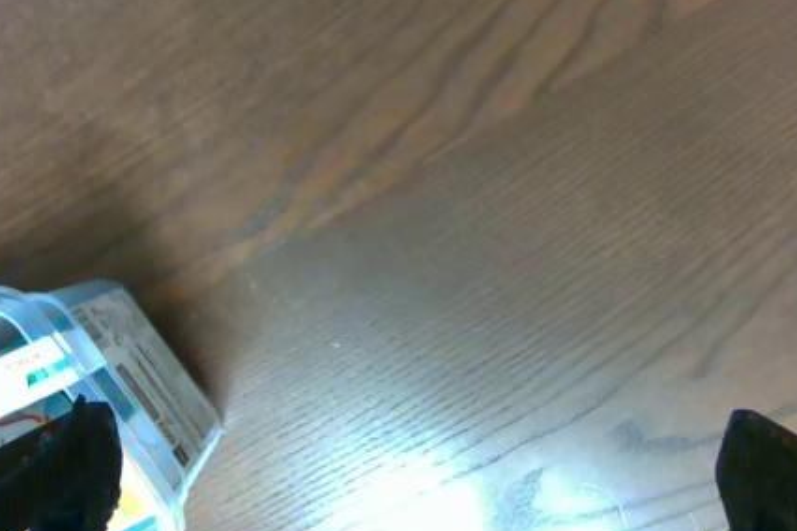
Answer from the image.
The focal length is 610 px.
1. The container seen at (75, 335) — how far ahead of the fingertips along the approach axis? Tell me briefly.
Something like 5.9 in.
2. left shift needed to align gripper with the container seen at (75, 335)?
yes
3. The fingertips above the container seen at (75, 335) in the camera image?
No.
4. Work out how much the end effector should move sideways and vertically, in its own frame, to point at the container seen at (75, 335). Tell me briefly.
Move 6.0 in left and 3.2 in down.
